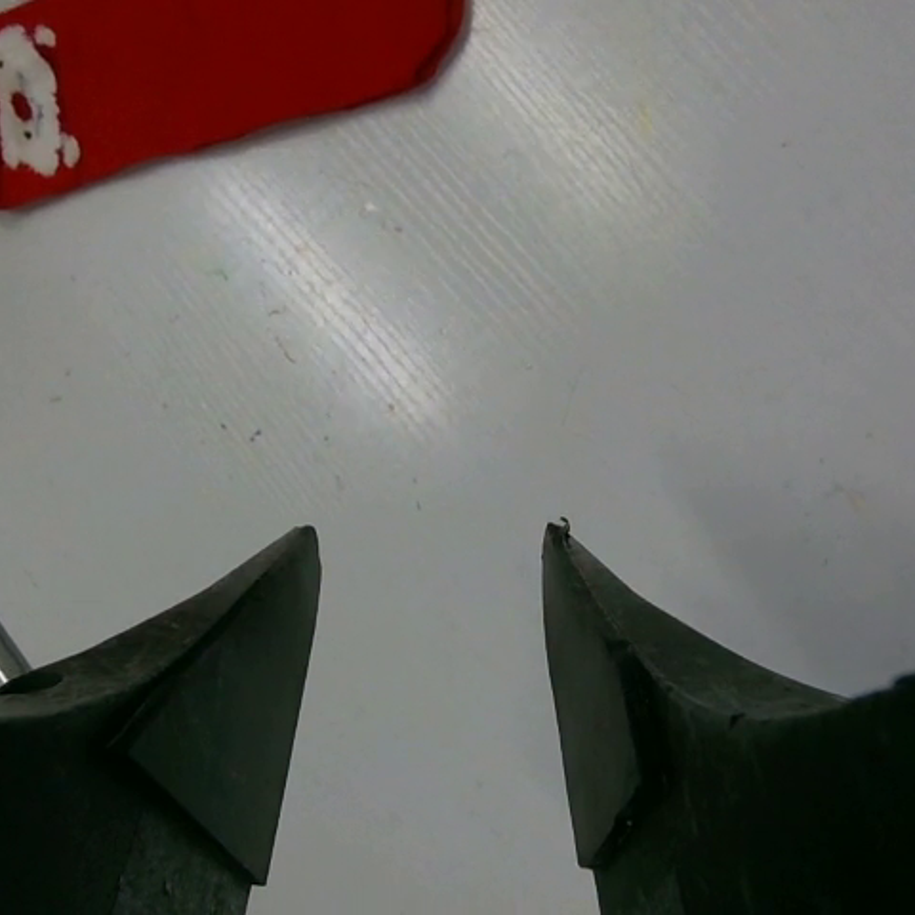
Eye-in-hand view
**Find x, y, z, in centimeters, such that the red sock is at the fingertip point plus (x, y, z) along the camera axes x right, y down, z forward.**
(-16.1, -17.2, 16.6)

